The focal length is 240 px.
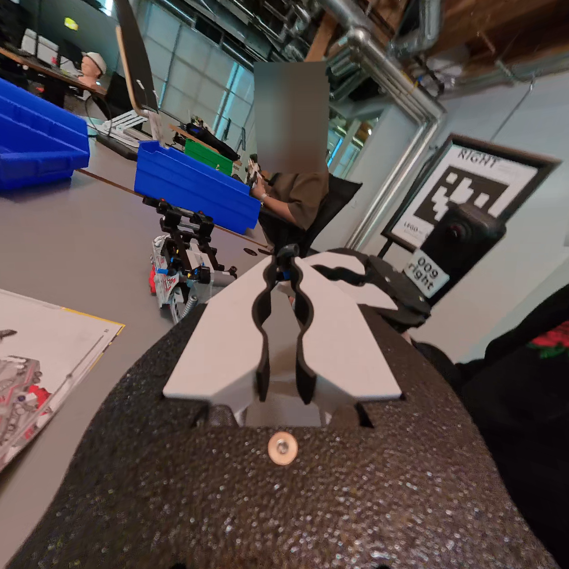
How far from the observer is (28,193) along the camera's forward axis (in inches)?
13.20

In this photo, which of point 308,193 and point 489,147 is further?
point 308,193

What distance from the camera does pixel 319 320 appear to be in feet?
0.292

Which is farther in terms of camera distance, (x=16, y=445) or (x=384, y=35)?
(x=384, y=35)

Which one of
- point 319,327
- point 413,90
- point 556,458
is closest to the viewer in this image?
point 319,327

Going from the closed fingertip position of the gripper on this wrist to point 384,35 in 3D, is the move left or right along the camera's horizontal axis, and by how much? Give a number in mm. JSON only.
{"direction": "right", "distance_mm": 1272}

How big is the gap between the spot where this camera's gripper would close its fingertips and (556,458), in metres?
0.253

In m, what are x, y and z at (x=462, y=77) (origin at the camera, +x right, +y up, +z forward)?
(2.238, 2.607, 3.002)

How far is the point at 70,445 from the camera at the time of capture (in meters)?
0.140

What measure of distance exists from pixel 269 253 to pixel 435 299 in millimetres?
436

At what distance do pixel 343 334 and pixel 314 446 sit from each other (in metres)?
0.040

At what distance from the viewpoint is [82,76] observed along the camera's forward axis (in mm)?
3029

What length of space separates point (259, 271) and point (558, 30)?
13.255 feet

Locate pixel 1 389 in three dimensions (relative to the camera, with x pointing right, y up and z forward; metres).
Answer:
(-0.172, -0.064, 0.145)

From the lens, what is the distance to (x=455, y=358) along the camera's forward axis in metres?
2.255

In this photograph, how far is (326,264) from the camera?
184 mm

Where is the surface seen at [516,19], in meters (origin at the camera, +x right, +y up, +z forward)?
(2.247, 2.571, 2.313)

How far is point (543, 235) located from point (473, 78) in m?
2.277

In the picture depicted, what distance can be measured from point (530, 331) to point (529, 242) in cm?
255.4

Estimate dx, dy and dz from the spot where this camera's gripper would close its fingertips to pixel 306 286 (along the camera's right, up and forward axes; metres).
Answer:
(0.010, -0.015, -0.045)

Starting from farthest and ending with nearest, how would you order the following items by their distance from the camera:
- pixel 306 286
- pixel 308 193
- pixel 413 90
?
pixel 413 90 > pixel 308 193 > pixel 306 286

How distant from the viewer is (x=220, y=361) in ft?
0.240

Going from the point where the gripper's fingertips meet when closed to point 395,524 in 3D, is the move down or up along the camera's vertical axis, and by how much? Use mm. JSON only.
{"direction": "down", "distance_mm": 55}

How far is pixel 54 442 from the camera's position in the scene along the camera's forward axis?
0.453 feet

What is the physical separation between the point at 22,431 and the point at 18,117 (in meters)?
0.541

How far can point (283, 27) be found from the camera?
4.041m

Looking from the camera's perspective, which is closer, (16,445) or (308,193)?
(16,445)
